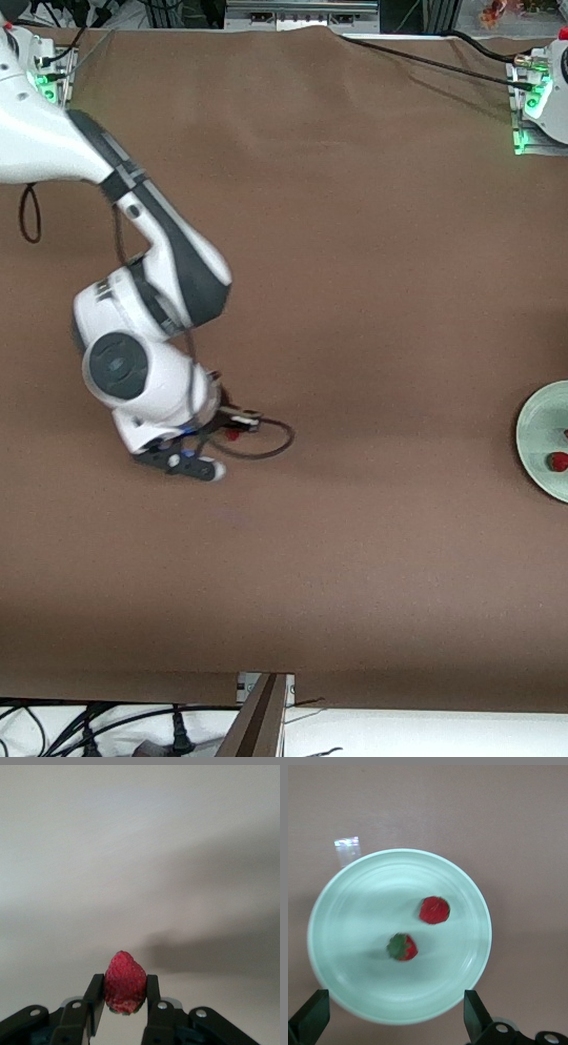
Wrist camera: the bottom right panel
Aligning the TCP with the plate at (339, 994) requires a shift to the left.
The picture puts the plate at (339, 994) at a depth of 25.1 cm.
For the jaws to point directly at the plate at (339, 994), the camera frame direction is down.
